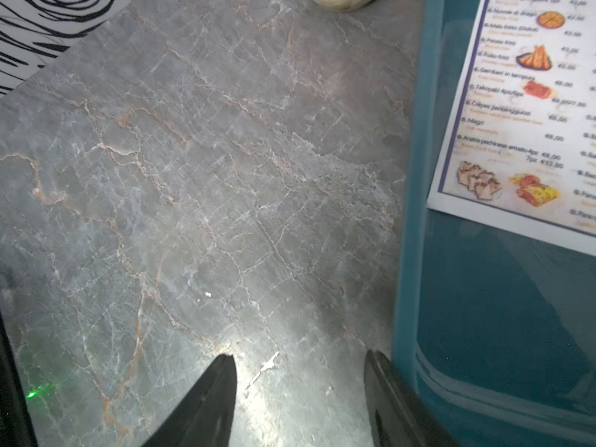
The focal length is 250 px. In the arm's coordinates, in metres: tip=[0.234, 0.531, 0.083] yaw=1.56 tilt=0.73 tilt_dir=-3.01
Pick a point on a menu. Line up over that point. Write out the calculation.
Menu: pixel (551, 165)
Going straight down, the gripper lands at: (313, 336)
Gap right in the image ~ 0.150 m
Gap up in the image ~ 0.098 m
Image right, in the arm's axes = (cos(yaw), sin(yaw)) = (cos(1.56), sin(1.56)) = (0.011, 1.000)
Image up, in the arm's axes = (-sin(yaw), cos(yaw)) = (-1.000, 0.011)
Move = gap right * image right + gap up * image up = 0.150 * (0.011, 1.000) + 0.098 * (-1.000, 0.011) = (-0.096, 0.151) m
New position = tip + move = (0.234, 0.531) + (-0.096, 0.151) = (0.138, 0.682) m
Distance to move = sqrt((-0.096)**2 + 0.151**2) = 0.179 m
Lined up already (within 0.02 m)? 0.179 >= 0.02, so no
